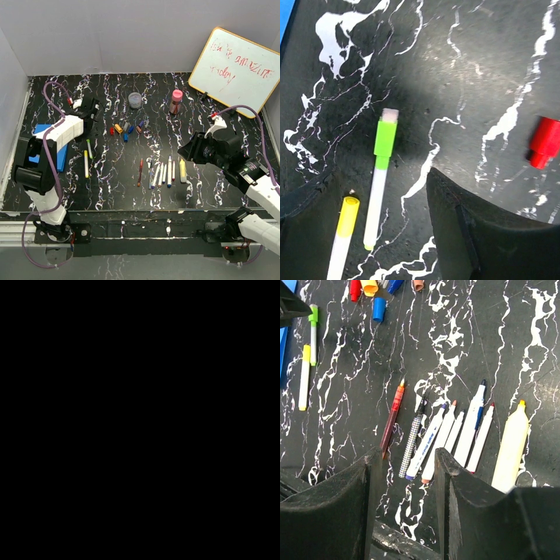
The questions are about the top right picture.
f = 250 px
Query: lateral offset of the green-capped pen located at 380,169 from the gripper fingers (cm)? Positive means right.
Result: -0.2
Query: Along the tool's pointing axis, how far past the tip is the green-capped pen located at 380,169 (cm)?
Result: 1.6
